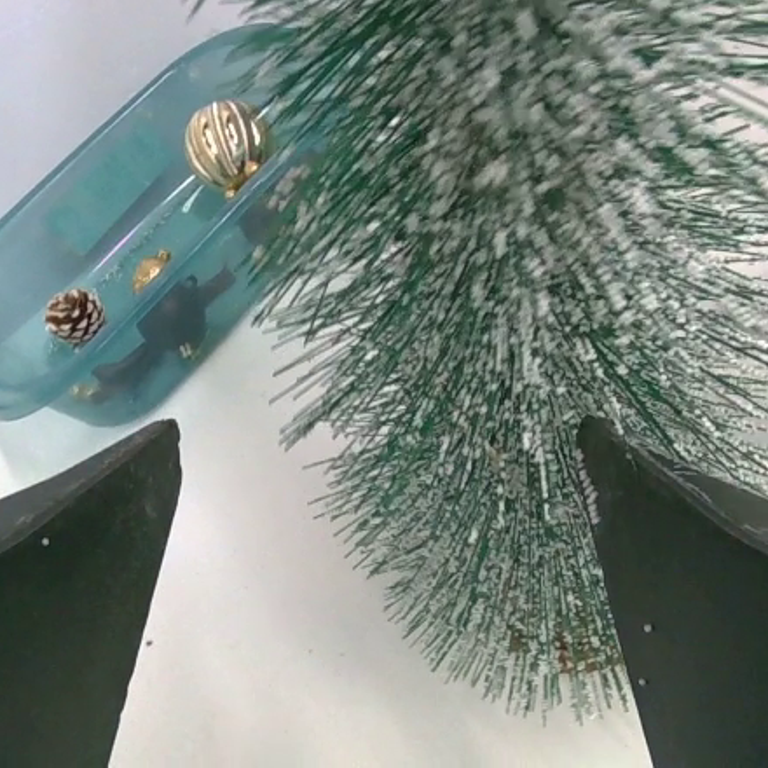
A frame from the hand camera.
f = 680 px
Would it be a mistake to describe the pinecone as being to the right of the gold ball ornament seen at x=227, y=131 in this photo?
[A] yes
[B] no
[A] yes
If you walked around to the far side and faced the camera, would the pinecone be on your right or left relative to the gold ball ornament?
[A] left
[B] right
[B] right
